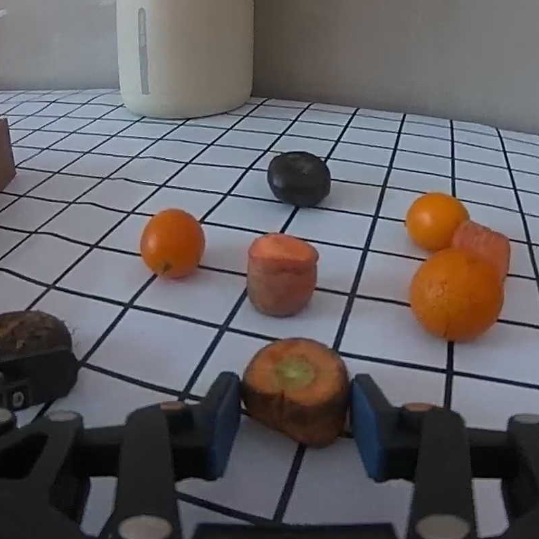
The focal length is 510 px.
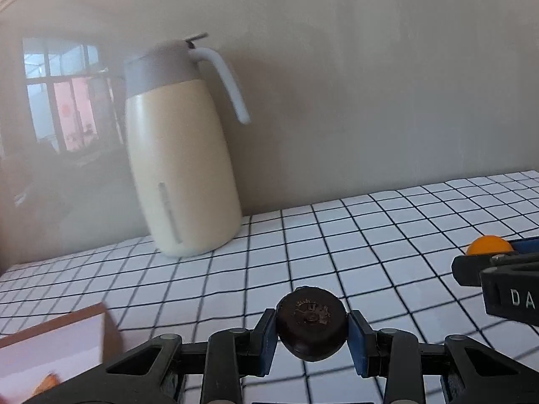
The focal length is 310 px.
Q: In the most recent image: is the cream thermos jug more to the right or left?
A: left
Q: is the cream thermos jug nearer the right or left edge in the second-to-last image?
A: left
